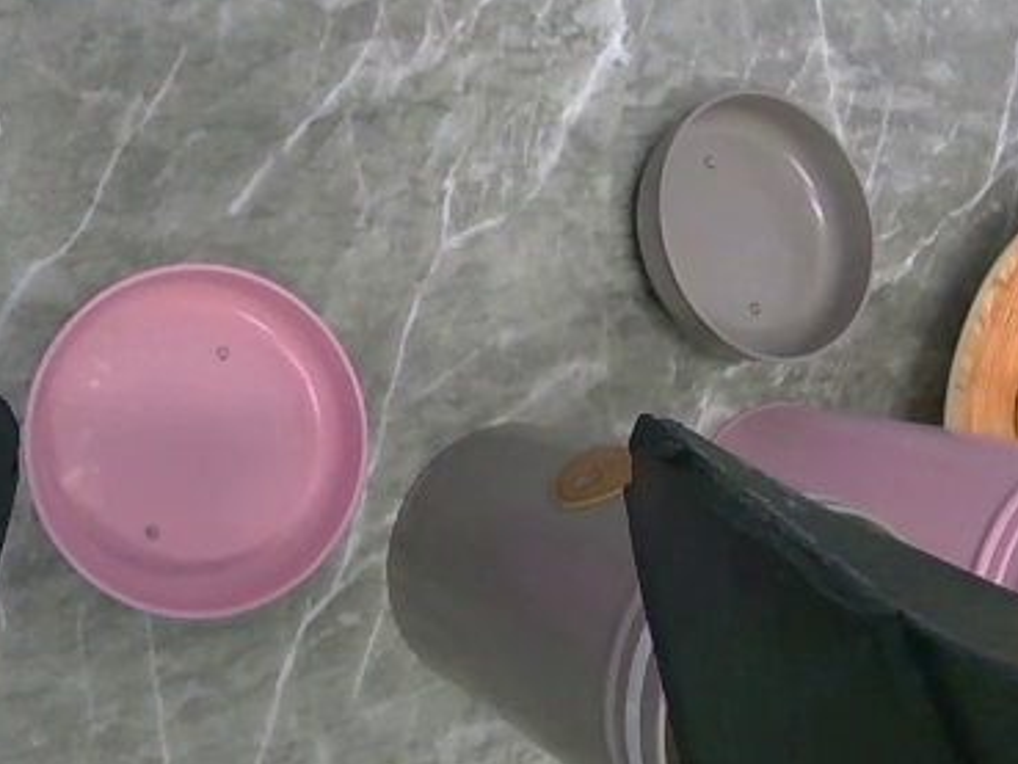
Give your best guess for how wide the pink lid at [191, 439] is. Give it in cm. 11.2 centimeters
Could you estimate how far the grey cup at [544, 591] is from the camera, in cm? 31.7 centimeters
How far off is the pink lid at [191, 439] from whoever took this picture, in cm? 36.2 centimeters
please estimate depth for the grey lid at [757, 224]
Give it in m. 0.459 meters
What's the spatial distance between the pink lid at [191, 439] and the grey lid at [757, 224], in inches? 10.1 inches
